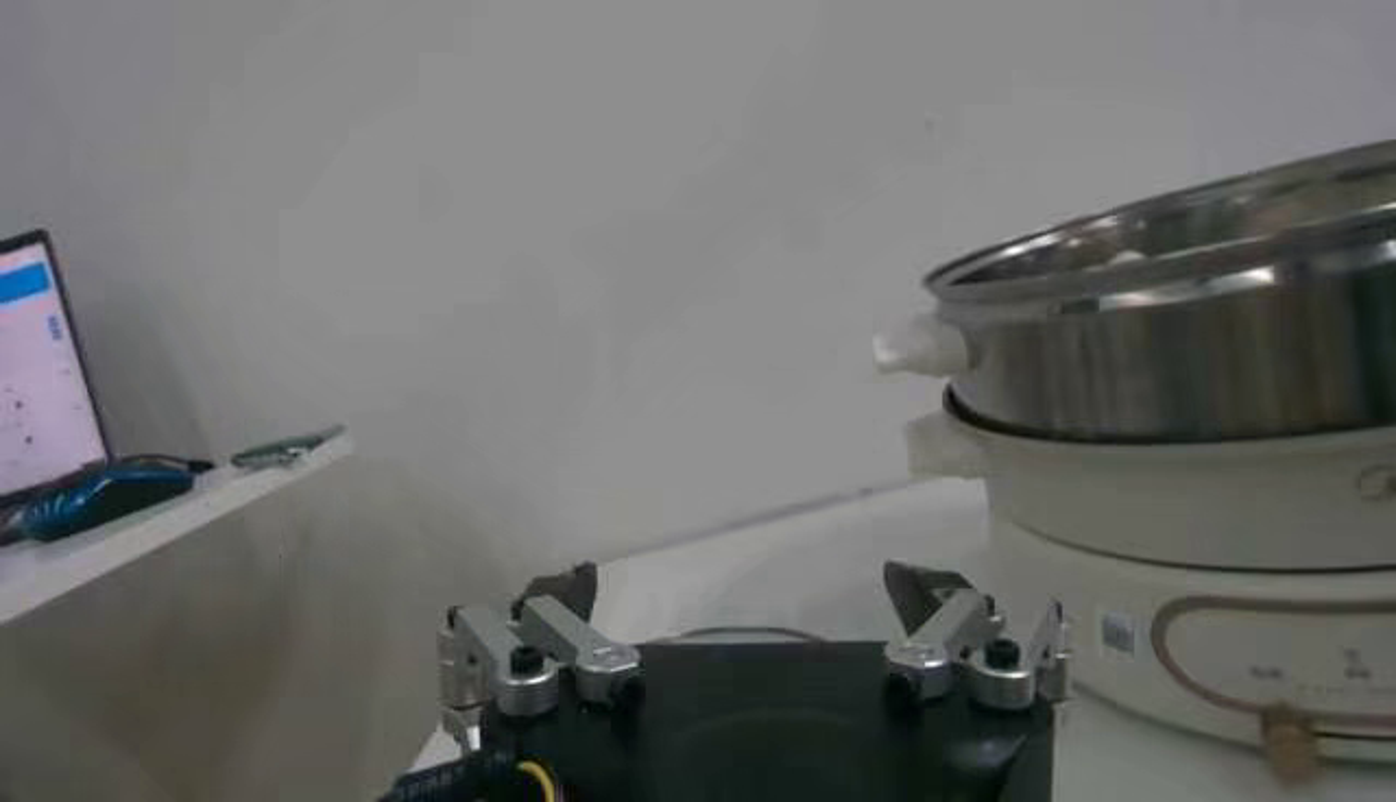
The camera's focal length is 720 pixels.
[INFO] viewer distance to the smooth cream plastic handle near [923, 347]: 371 mm
[INFO] the smooth cream plastic handle near [923, 347] width estimate: 48 mm
